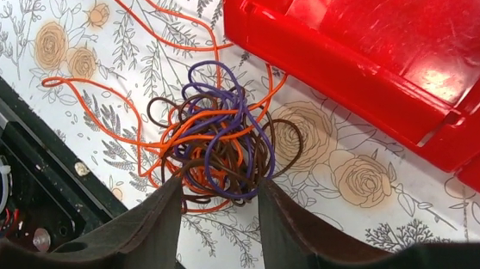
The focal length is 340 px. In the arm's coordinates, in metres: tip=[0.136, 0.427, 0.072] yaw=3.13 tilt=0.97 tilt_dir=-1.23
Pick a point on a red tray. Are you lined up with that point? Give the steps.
Red tray: pixel (382, 18)
Spot straight below the gripper: (234, 182)
Error right in the picture ~ 0.064 m
Error up in the picture ~ 0.082 m
Picture right, in the arm's axes = (cos(yaw), sin(yaw)) = (cos(3.13), sin(3.13)) = (-1.000, 0.012)
Picture up, in the arm's axes = (-sin(yaw), cos(yaw)) = (-0.012, -1.000)
Move = error right * picture right + error up * picture up = 0.064 * (-1.000, 0.012) + 0.082 * (-0.012, -1.000) = (-0.065, -0.081) m
New position = tip + move = (0.136, 0.427) + (-0.065, -0.081) = (0.071, 0.346) m
Length of the move = sqrt((-0.065)**2 + (-0.081)**2) = 0.104 m
Lined up (within 0.02 m)? 0.104 >= 0.02, so no
